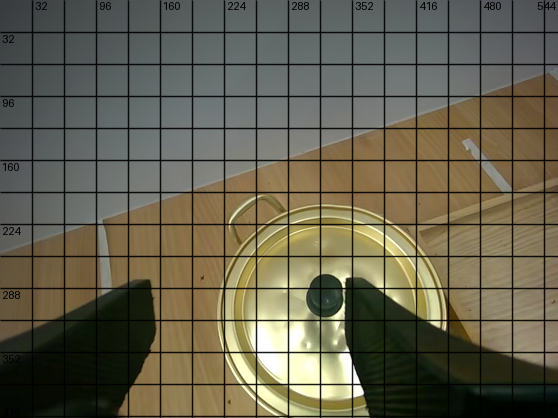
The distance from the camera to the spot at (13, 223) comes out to 37.3 cm.
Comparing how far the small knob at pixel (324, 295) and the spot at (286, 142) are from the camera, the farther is the spot at (286, 142).
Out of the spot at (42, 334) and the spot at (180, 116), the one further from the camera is the spot at (180, 116).
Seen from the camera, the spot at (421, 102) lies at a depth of 41.8 cm.
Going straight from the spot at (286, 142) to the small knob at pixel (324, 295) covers 22.0 cm.
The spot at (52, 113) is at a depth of 27.9 cm.
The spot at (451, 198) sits 37.1 cm from the camera.
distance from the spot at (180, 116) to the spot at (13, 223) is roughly 23.3 cm
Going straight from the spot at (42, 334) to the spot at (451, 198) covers 38.1 cm.
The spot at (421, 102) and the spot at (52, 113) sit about 39.1 cm from each other.
